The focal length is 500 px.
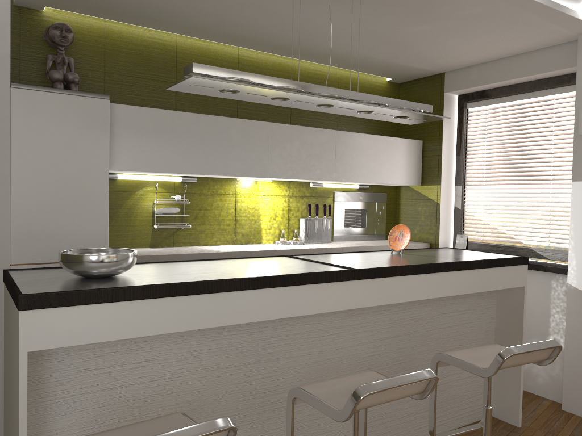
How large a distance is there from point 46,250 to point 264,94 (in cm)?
159

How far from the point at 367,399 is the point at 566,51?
3227 millimetres

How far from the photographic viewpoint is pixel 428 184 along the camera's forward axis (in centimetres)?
479

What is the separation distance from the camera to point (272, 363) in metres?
2.48

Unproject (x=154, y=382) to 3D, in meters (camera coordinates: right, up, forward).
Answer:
(-0.58, -0.70, 2.15)

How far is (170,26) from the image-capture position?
11.6 feet

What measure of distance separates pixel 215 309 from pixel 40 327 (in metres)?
0.65

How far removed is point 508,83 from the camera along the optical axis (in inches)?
166

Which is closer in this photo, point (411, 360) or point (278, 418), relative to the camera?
point (278, 418)

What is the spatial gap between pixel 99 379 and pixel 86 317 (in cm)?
38

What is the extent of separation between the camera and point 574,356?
3.55 metres

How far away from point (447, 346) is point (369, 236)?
73.1 inches

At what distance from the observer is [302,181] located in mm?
4432

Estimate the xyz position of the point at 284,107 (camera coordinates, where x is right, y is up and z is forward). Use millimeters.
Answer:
(-56, 953, 4345)

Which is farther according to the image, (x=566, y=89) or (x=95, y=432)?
(x=566, y=89)

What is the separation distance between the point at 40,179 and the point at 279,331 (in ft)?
5.40

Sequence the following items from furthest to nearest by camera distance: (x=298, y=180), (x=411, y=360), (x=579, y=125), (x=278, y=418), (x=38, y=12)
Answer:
1. (x=298, y=180)
2. (x=579, y=125)
3. (x=38, y=12)
4. (x=411, y=360)
5. (x=278, y=418)

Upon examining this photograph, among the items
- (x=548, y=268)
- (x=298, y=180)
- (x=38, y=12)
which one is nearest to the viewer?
(x=38, y=12)

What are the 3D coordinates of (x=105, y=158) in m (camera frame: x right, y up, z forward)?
(-1.14, 0.37, 3.10)

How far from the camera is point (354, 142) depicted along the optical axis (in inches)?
172

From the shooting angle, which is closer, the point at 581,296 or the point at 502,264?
the point at 502,264

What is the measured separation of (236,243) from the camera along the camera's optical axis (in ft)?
13.6

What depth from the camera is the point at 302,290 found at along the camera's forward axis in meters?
2.31
